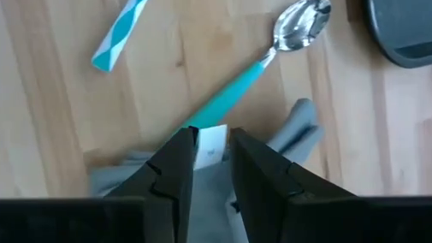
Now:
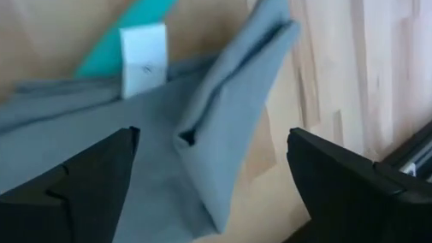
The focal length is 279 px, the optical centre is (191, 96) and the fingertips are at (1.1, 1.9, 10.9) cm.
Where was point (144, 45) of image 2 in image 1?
[212, 138]
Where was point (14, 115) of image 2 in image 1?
[125, 173]
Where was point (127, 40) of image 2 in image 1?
[202, 135]
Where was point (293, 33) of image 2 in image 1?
[318, 135]
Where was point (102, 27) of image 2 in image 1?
[183, 118]
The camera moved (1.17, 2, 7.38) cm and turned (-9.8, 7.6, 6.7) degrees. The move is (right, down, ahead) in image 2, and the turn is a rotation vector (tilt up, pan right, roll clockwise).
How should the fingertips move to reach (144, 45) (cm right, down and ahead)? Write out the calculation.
Match in image 1: (212, 138)
Lens distortion: small
With the camera's turn undone = (212, 138) rotated by (9.8, -7.6, -6.7) degrees = (177, 89)
Parallax in y = 89 − 45 = 44 px
Pixels from centre = 89 − 96 = -7 px
Depth = (focal length × move down − pixels from centre × move ahead) ÷ parallax = (279 × 2 − (-7) × 7.38) ÷ 44 = (558 − (-51.66)) ÷ 44 = 609.66 ÷ 44 = 13.9 cm
Right of the camera = (x − centre x) × depth ÷ focal length = (144 − 191) × 13.9 ÷ 279 = -2.3 cm
Down from the camera = (y − centre y) × depth ÷ focal length = (45 − 96) × 13.9 ÷ 279 = -2.5 cm
Offset = (right, down, depth) − fingertips = (-2.3, -2.5, 13.9) − (1.1, 1.9, 10.9) = (-3.4, -4.4, 3.0) cm
Would closing now pinch that exact spot? no
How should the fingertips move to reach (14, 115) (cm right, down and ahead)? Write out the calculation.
Match in image 1: (125, 173)
Lens distortion: small
With the camera's turn undone = (125, 173) rotated by (9.8, -7.6, -6.7) degrees = (94, 135)
Parallax in x = 94 − 14 = 80 px
Pixels from centre = 94 − 191 = -97 px
Depth = (focal length × move right − pixels from centre × move ahead) ÷ parallax = (279 × 1.17 − (-97) × 7.38) ÷ 80 = (326.43 − (-715.86)) ÷ 80 = 1042.29 ÷ 80 = 13.0 cm
Right of the camera = (x − centre x) × depth ÷ focal length = (14 − 191) × 13.0 ÷ 279 = -8.2 cm
Down from the camera = (y − centre y) × depth ÷ focal length = (115 − 96) × 13.0 ÷ 279 = 0.9 cm
Offset = (right, down, depth) − fingertips = (-8.2, 0.9, 13.0) − (1.1, 1.9, 10.9) = (-9.3, -1.0, 2.1) cm
Would closing now pinch that exact spot? no
